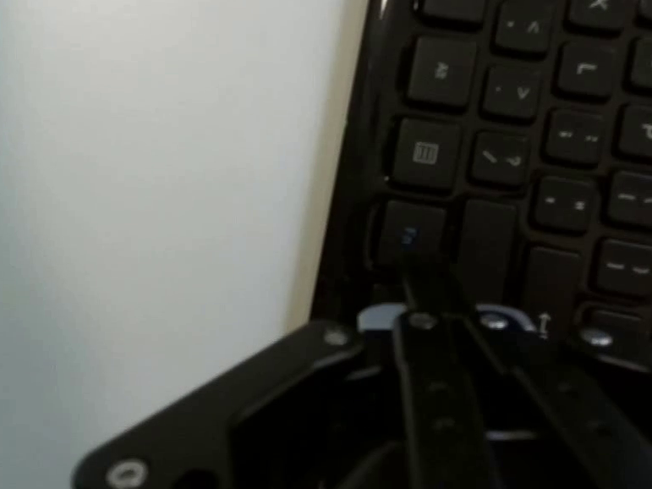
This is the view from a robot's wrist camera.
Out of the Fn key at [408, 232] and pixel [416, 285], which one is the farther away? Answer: The Fn key at [408, 232]
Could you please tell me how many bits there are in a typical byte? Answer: Eight bits
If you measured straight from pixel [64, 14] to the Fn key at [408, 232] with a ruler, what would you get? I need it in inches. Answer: 4.9 in
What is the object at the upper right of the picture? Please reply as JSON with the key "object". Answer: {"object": "black keyboard"}
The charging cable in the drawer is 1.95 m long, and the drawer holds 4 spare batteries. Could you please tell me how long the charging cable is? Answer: 1.95 m
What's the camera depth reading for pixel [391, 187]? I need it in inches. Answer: 7.0 in
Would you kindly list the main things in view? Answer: Keyboard, gripper, pale surface
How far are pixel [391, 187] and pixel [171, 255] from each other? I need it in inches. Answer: 2.7 in
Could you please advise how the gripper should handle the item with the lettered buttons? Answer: Press its keys gently one at a time, and avoid prying under them so that they don't come off.
